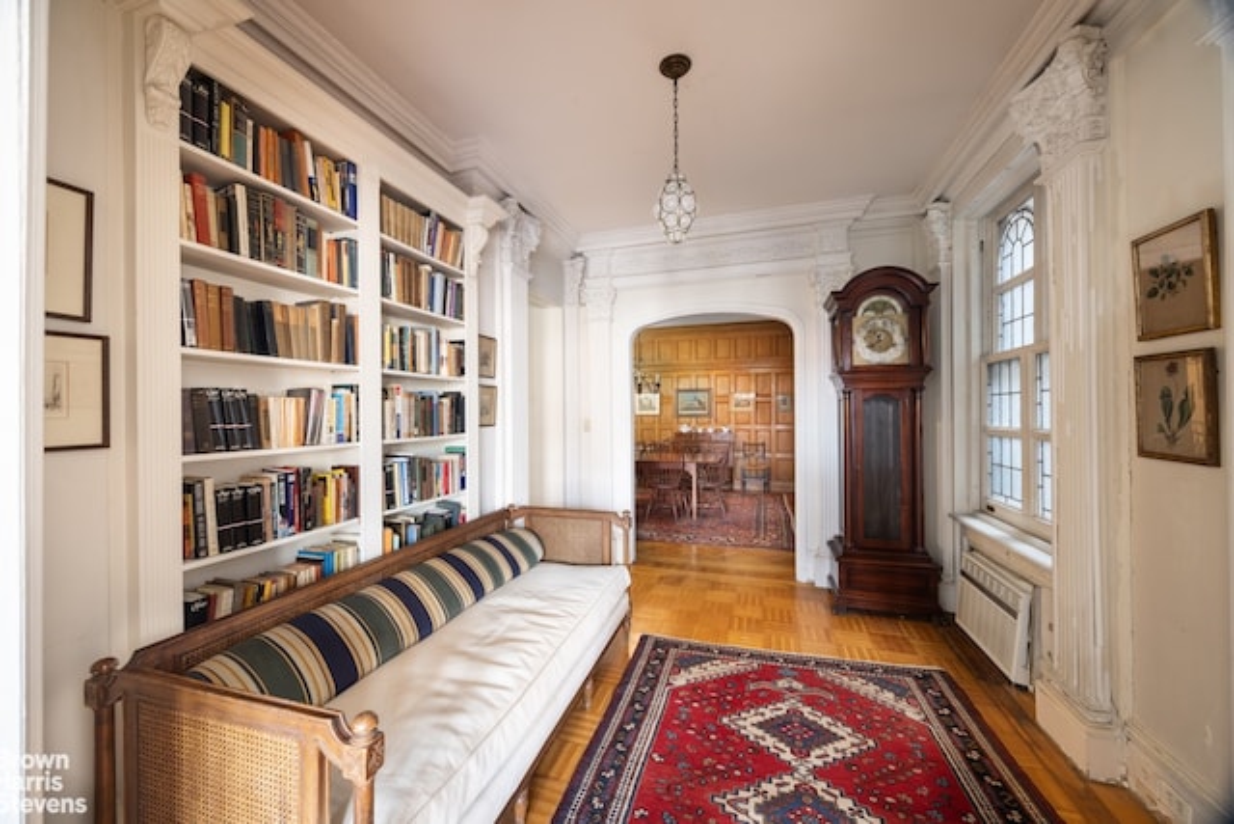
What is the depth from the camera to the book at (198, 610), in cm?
157.4
